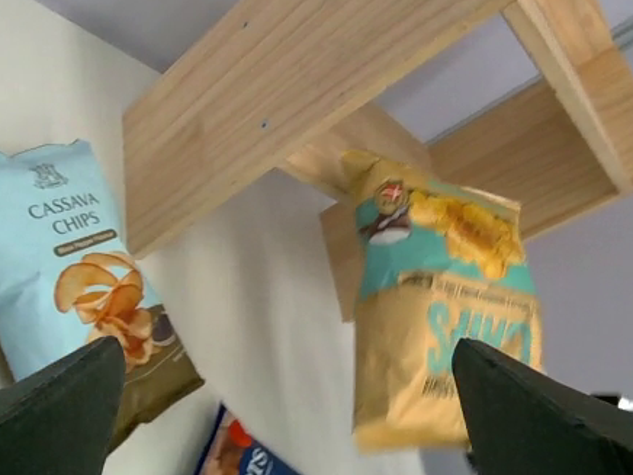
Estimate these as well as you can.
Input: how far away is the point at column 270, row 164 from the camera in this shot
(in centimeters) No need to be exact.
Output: 50 centimeters
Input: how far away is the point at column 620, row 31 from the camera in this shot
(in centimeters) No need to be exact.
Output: 90 centimeters
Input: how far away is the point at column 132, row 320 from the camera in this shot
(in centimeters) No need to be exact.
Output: 47 centimeters
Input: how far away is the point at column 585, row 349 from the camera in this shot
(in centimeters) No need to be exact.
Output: 84 centimeters
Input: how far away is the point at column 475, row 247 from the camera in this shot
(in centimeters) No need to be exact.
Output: 48 centimeters
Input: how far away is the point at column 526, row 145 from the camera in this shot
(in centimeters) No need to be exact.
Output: 76 centimeters
